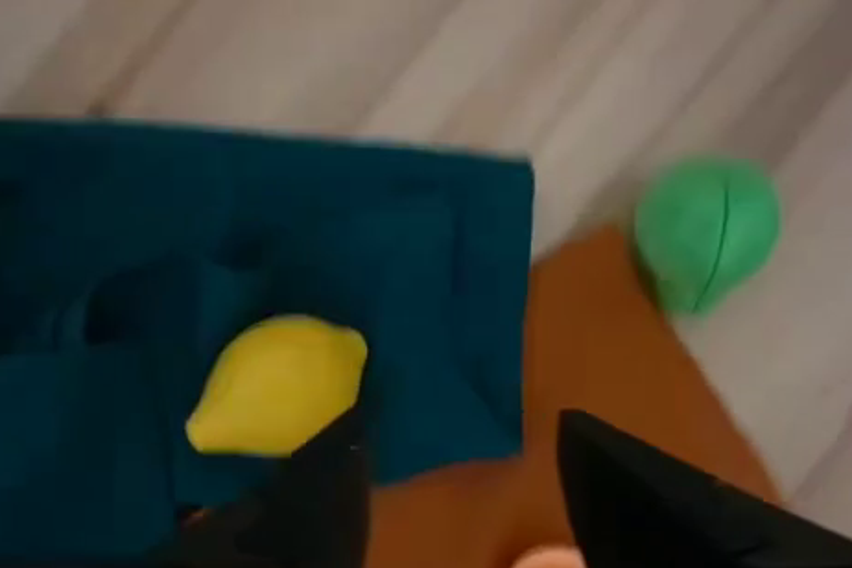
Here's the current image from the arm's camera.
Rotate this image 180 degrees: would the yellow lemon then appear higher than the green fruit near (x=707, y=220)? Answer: yes
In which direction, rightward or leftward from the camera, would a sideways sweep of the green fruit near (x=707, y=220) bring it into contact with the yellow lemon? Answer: leftward
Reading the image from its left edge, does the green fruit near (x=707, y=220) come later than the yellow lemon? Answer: yes
